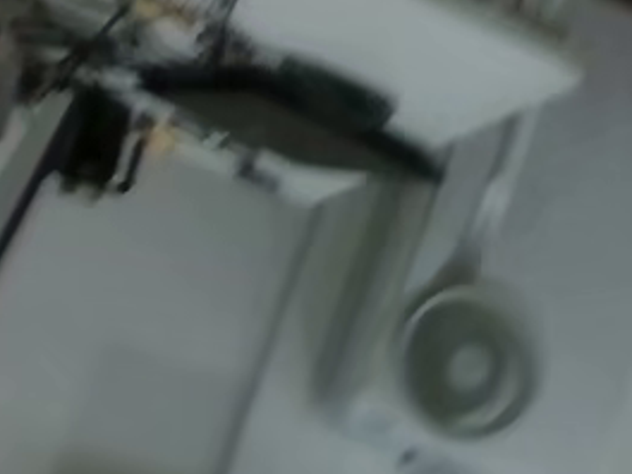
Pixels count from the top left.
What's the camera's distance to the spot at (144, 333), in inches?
116.2
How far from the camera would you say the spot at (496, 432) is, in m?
2.449
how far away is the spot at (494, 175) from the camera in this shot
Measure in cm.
249.5
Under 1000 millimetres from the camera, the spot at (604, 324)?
no
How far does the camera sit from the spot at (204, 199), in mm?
2974
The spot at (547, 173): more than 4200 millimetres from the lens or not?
no
